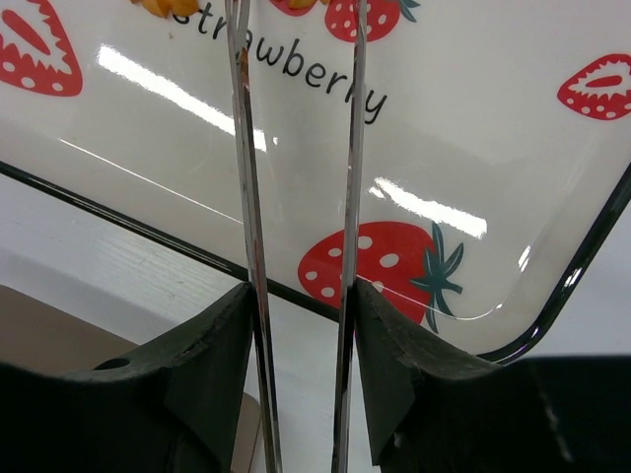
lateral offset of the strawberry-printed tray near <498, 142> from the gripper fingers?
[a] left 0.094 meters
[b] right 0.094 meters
b

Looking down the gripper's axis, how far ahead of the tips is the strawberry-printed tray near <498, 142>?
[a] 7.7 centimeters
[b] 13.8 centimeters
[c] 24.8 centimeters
a

